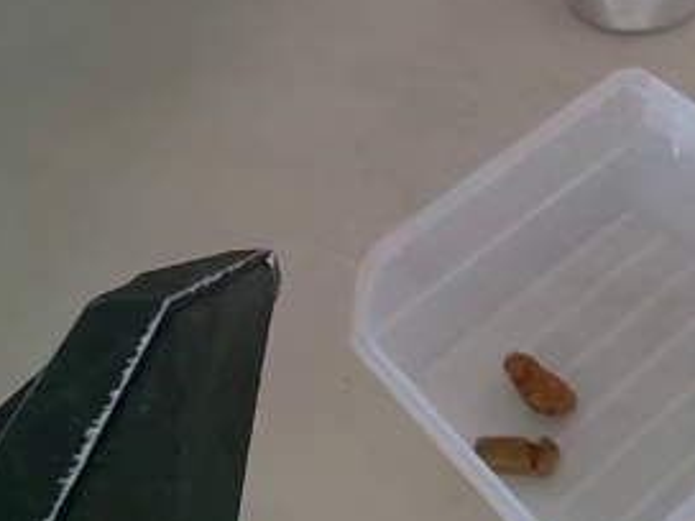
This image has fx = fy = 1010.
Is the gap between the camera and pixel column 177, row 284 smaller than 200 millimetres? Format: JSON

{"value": true}

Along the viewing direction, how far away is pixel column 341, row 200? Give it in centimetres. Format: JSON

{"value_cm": 31.3}

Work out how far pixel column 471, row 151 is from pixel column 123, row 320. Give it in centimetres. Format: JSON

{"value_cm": 24.3}

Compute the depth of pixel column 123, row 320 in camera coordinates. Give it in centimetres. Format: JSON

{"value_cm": 7.8}

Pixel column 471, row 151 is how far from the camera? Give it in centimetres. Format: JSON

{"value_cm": 31.2}

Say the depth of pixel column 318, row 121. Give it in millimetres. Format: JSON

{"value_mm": 335}

